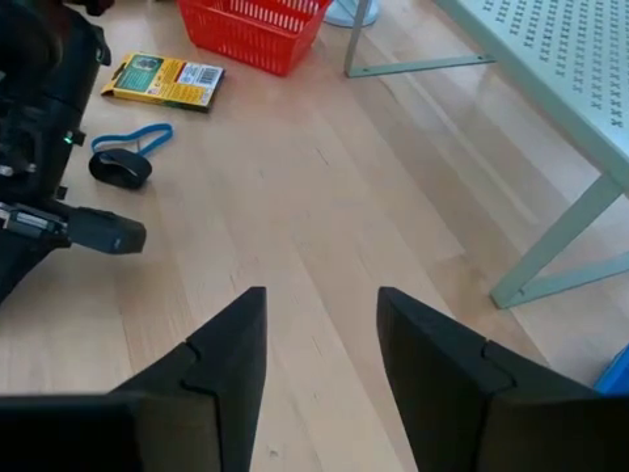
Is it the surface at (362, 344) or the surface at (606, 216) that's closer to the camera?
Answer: surface at (362, 344)
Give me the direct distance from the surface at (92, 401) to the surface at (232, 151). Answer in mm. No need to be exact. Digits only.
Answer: 383
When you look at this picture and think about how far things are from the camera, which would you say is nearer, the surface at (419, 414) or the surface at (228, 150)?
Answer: surface at (419, 414)
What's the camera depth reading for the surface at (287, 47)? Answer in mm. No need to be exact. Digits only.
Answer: 448
